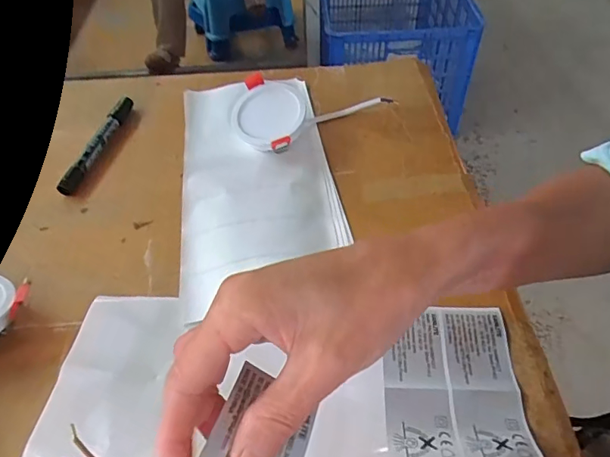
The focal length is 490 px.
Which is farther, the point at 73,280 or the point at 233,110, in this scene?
the point at 233,110

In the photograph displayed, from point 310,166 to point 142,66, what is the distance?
1.76 m

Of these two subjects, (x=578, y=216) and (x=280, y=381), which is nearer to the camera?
(x=280, y=381)

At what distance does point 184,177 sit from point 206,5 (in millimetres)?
2017

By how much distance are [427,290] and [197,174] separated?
0.995 feet

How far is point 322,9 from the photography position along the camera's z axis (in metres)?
2.09

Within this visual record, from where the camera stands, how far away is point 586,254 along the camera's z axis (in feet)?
0.97

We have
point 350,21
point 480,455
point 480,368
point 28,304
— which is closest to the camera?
point 480,455

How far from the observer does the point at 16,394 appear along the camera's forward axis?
32.3cm

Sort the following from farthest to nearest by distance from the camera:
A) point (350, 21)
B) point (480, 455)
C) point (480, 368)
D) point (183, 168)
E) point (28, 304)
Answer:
point (350, 21) > point (183, 168) > point (28, 304) > point (480, 368) > point (480, 455)

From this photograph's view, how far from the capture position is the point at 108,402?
30.7 cm

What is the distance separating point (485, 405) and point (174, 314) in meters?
0.22

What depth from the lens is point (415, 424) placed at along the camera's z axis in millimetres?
294

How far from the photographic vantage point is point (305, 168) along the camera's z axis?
1.499 feet

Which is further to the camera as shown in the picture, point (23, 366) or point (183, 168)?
point (183, 168)

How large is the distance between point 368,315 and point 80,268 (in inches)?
11.31

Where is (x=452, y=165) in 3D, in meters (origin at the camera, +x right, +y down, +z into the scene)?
(0.137, -0.059, 0.450)

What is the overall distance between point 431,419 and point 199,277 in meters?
0.19

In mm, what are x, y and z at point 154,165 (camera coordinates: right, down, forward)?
(-147, -62, 473)

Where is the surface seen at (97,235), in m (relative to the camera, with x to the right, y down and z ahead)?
(-0.178, 0.006, 0.415)

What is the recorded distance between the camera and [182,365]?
0.19 meters

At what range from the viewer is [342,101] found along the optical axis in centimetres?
57.9

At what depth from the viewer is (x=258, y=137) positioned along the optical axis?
46.1 cm
